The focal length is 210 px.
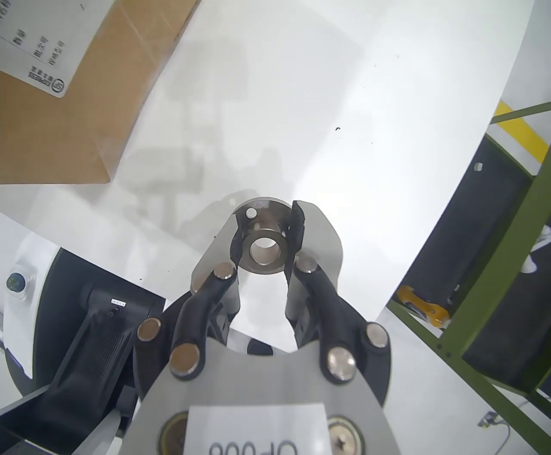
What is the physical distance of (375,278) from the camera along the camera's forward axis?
200mm

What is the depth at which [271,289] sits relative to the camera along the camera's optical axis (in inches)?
7.93

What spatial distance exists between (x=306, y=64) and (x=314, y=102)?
1.25 inches

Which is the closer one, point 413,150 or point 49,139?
point 49,139

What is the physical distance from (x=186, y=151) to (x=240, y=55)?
93 mm

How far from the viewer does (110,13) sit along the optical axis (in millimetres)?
101

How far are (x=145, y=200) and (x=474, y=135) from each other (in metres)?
0.31

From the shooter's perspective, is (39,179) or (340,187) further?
(340,187)

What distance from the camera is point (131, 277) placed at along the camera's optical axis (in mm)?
198

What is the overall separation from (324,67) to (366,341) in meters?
0.20

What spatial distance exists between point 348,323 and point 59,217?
0.26 meters

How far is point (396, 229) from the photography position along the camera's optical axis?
0.633ft

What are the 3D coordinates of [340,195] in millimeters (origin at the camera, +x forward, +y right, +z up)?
(187, 66, 22)

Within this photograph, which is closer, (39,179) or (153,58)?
(39,179)

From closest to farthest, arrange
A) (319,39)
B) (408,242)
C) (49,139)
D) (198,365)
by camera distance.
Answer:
(198,365) < (49,139) < (319,39) < (408,242)

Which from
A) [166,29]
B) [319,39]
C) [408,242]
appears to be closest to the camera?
[166,29]

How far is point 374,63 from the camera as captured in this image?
169 mm

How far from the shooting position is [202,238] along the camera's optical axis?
19.3 centimetres

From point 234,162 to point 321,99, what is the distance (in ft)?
0.30

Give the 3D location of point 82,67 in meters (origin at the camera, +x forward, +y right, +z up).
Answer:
(0.105, -0.102, 0.084)

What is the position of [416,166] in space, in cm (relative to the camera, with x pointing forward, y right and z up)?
(18.3, 13.8, 4.9)

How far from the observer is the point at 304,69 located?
17.0 centimetres

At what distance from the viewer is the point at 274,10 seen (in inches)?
6.35
